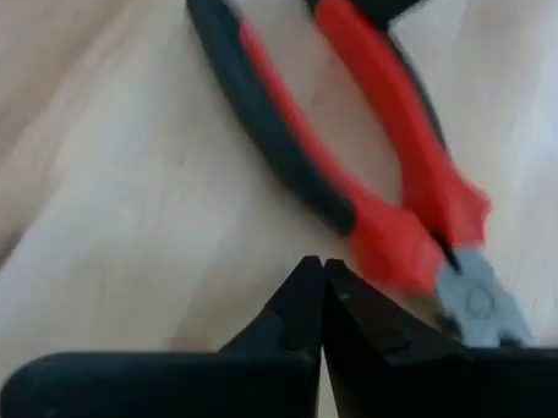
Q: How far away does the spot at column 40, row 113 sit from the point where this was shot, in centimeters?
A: About 11.9 centimeters
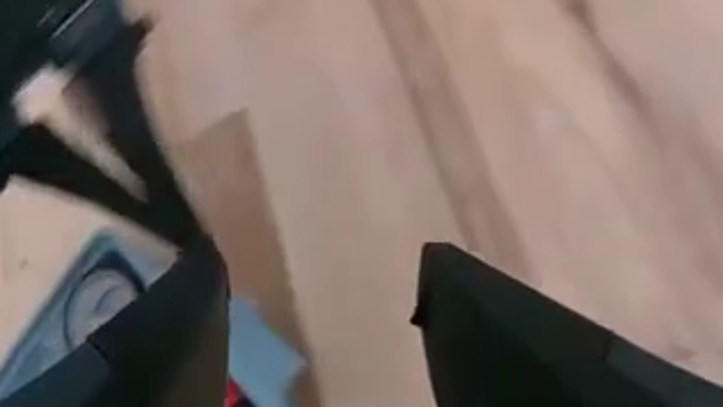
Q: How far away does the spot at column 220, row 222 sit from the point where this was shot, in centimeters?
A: About 31.7 centimeters
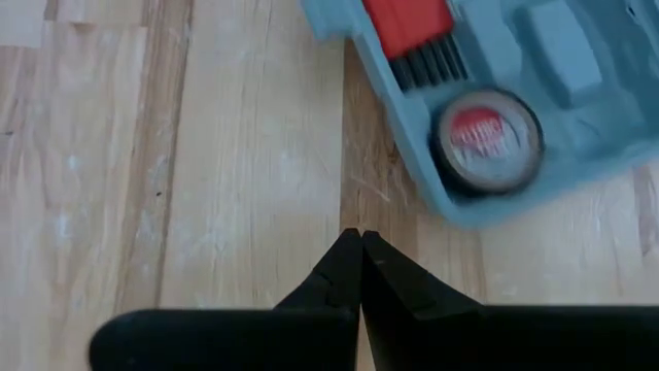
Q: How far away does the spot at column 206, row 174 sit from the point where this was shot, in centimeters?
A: About 14.2 centimeters
